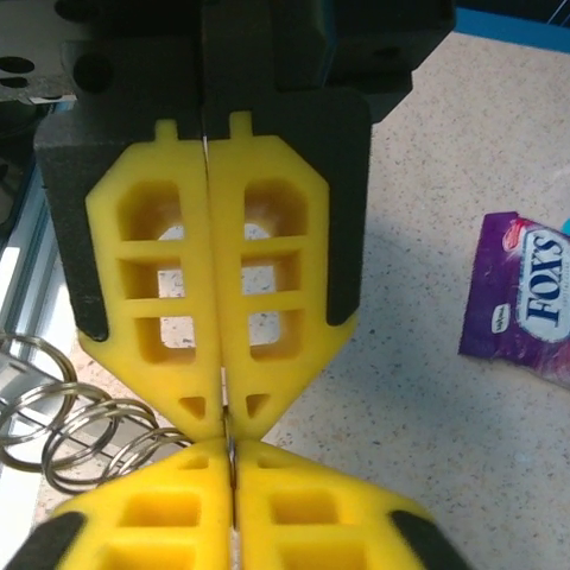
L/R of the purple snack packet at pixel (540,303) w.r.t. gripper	right
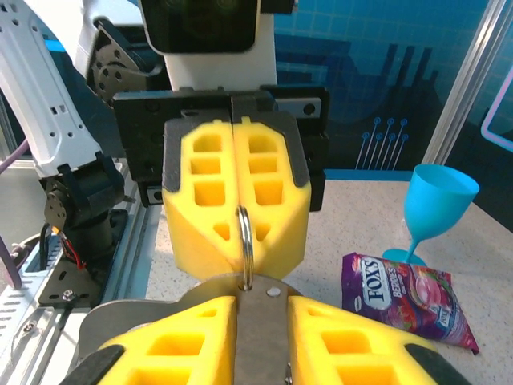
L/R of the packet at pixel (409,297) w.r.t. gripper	right
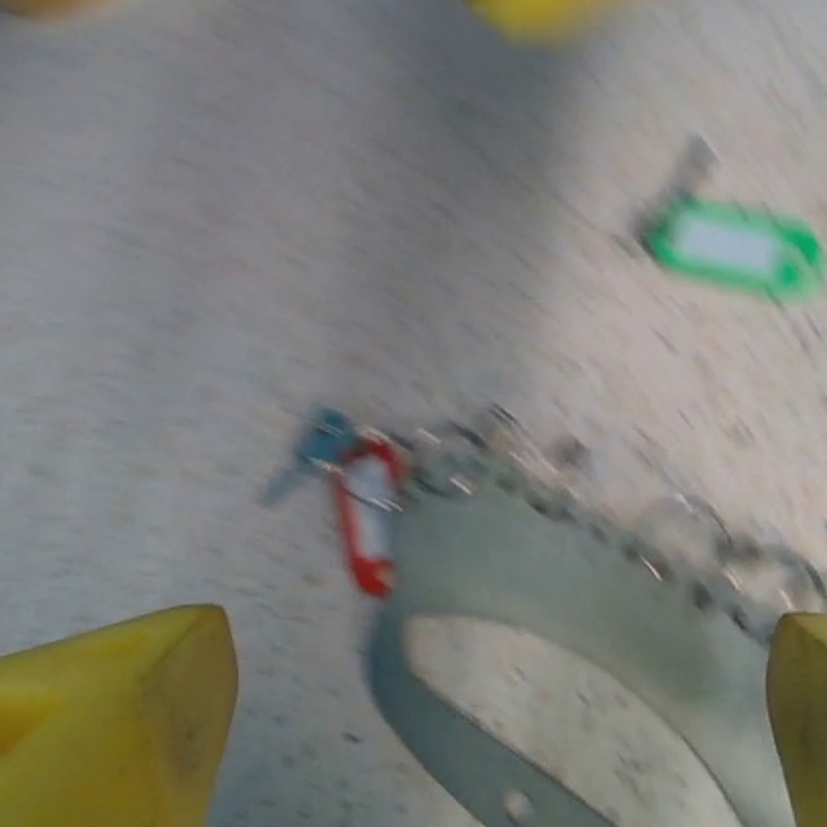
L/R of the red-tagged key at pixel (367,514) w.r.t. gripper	left
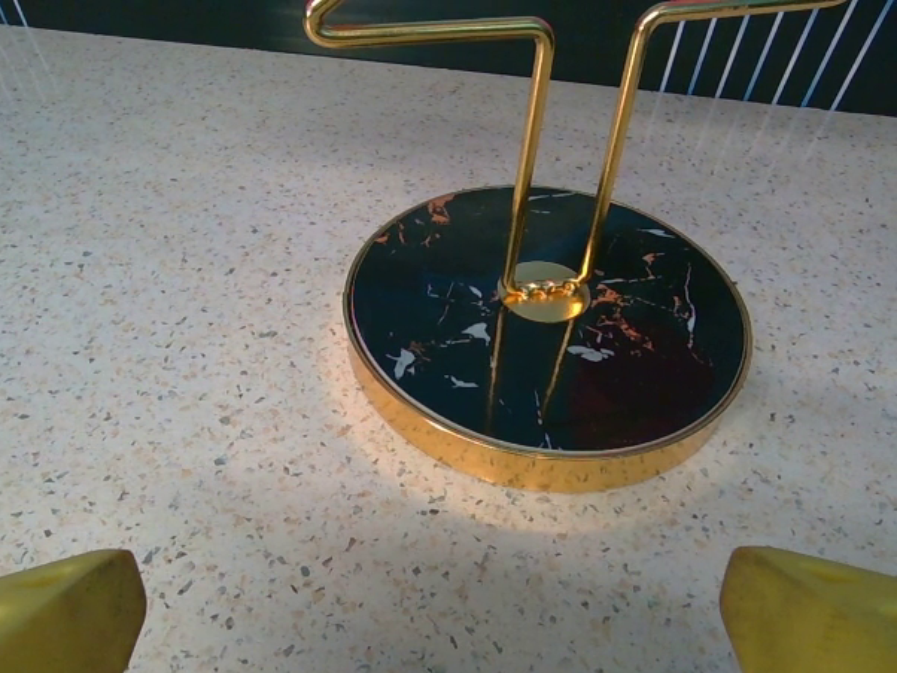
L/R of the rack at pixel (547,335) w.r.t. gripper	right
